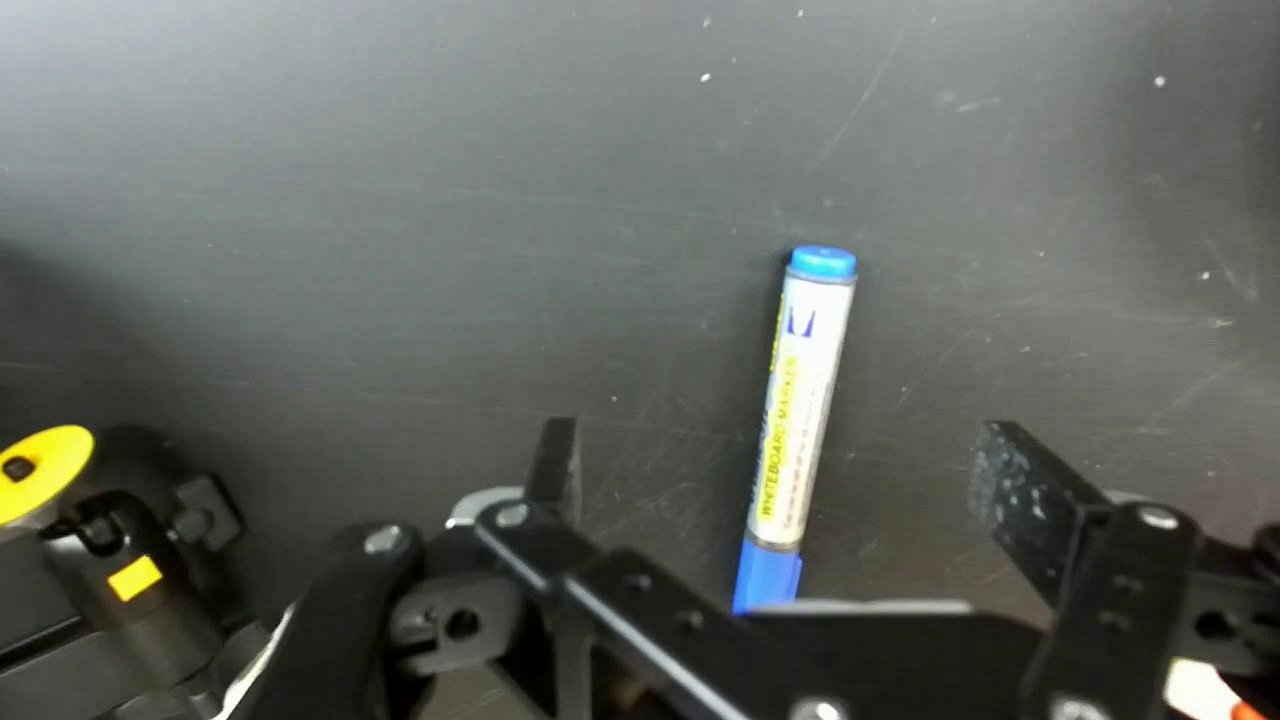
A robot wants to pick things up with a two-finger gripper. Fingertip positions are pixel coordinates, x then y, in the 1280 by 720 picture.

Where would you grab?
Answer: [[720, 430], [847, 438]]

